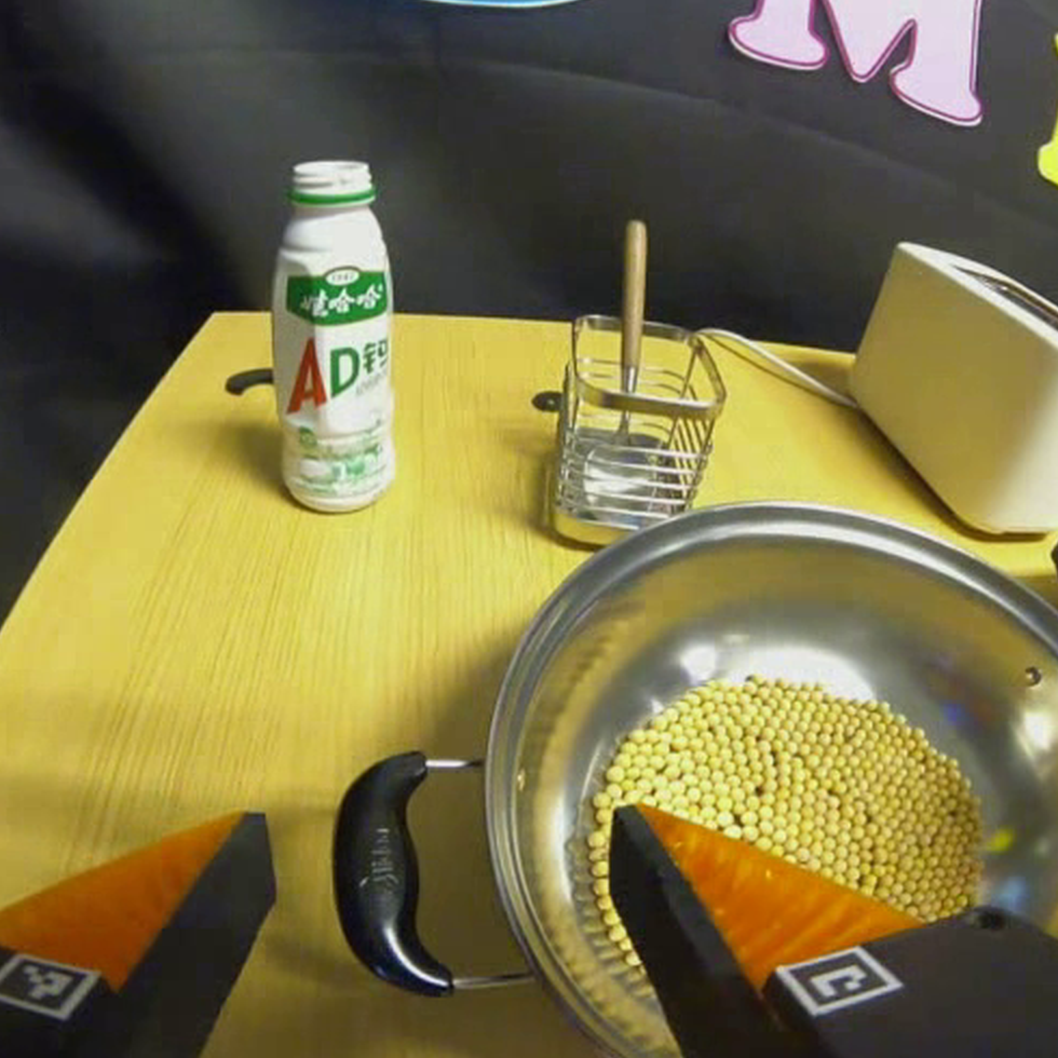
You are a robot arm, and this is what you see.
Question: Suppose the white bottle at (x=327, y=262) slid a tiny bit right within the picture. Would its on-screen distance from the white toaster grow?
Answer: no

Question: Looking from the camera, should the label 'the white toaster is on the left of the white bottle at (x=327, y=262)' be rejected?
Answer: yes

